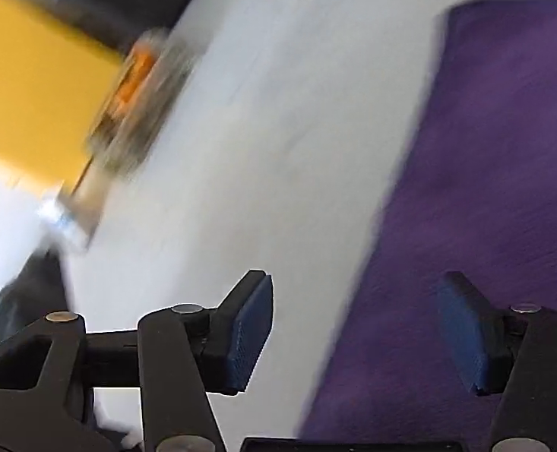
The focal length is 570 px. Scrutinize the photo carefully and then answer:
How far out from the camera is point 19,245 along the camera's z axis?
0.92 metres

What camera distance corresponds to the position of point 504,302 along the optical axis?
7.05 inches

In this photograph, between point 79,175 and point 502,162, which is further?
point 79,175

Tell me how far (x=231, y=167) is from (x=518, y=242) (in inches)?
8.91

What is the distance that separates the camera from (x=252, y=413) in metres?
0.27

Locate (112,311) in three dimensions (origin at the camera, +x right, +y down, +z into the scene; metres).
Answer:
(-0.137, 0.072, 0.454)

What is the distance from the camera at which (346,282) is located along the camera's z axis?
0.25m

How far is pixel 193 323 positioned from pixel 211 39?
1.439 ft

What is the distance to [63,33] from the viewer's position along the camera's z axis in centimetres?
59.6

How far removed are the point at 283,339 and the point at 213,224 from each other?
4.68 inches

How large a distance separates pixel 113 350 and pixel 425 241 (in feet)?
0.49

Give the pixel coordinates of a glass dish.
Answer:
(139, 101)

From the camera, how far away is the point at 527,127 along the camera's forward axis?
19.5 cm

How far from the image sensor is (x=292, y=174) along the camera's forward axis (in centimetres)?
31.2

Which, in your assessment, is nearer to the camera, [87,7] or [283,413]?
[283,413]

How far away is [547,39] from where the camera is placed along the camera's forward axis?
199 millimetres

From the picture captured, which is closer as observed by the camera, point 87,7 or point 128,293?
point 128,293

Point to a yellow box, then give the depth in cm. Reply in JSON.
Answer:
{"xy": [18, 93], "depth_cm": 60.5}

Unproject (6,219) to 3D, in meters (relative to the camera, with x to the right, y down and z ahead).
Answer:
(-0.462, 0.001, 0.890)
